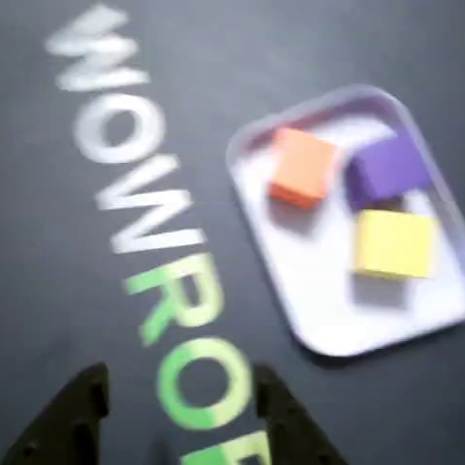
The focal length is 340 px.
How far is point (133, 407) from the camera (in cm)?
15.0
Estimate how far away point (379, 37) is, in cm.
16.6
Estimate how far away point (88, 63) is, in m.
0.173
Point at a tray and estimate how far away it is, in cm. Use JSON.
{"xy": [326, 334], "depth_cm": 14.8}
